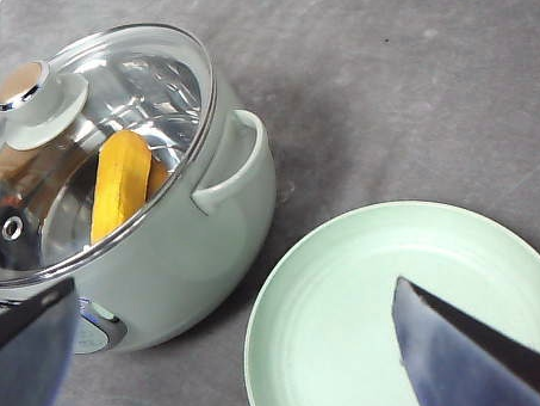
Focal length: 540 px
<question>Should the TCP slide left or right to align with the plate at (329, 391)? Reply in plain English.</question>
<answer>Right, judging by the image.</answer>
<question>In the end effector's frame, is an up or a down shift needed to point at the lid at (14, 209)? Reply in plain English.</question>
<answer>The gripper should go down.</answer>
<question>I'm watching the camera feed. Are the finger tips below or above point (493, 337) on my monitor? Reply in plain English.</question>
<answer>The finger tips appear above point (493, 337) in the image.</answer>
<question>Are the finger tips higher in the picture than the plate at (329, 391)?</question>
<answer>Yes.</answer>
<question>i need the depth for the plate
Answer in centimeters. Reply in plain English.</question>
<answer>Roughly 8.1 centimeters from the viewpoint.</answer>
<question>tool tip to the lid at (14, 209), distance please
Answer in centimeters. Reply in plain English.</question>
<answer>Something like 36.8 centimeters.</answer>
